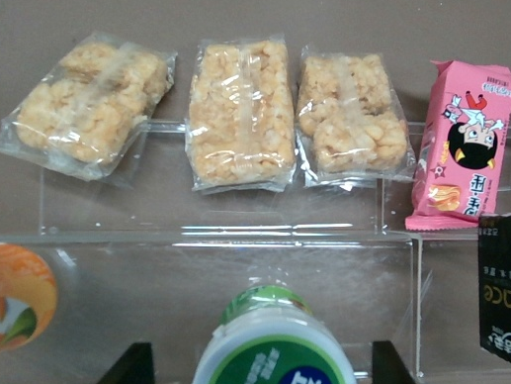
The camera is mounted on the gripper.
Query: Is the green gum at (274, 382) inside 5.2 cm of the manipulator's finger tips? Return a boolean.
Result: True
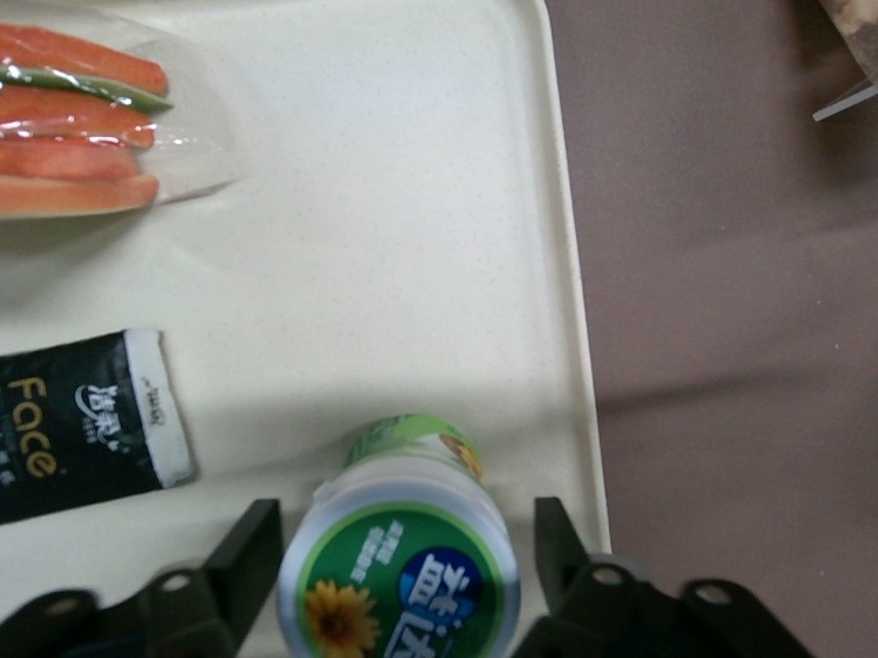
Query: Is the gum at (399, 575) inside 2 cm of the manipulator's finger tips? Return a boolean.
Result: False
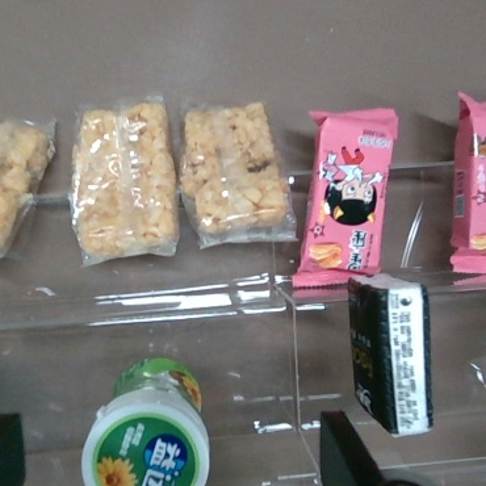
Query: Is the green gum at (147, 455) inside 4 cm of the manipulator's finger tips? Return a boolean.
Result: False
